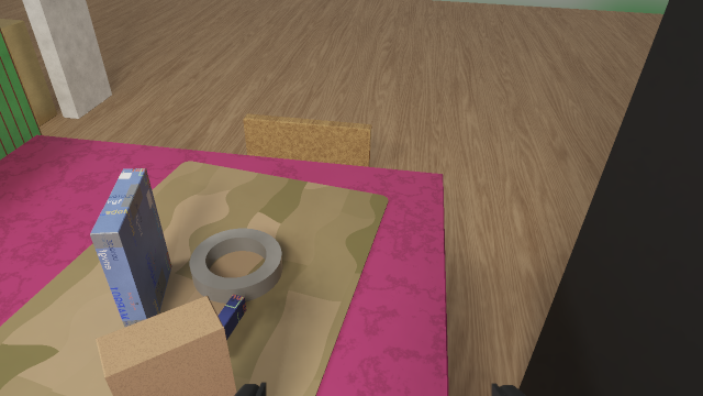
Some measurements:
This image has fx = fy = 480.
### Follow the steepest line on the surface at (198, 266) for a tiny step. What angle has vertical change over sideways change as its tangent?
0 deg.

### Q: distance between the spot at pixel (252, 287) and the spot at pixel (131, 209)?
6.5 in.

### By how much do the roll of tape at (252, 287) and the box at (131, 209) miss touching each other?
1.1 in.

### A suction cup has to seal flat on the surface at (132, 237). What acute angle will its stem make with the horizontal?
0 deg.

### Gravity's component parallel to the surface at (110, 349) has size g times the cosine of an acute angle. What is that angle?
90 deg.

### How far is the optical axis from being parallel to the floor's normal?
55 deg.

